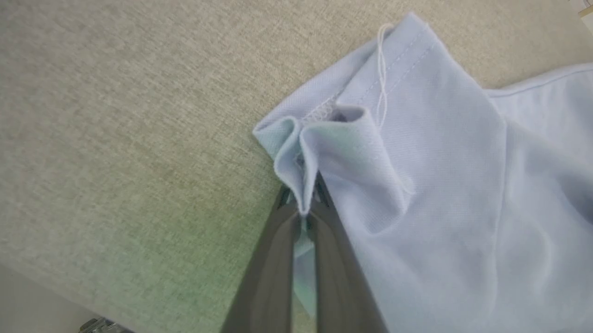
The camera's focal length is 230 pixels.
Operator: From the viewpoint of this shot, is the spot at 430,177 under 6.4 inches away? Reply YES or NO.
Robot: YES
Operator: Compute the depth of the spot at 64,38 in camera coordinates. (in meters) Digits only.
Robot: 0.082
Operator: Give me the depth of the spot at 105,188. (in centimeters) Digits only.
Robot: 8.5
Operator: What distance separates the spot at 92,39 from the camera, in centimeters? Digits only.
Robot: 8.4
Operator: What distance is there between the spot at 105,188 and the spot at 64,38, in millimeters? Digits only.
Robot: 60
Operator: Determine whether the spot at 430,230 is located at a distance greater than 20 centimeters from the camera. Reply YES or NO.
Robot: NO
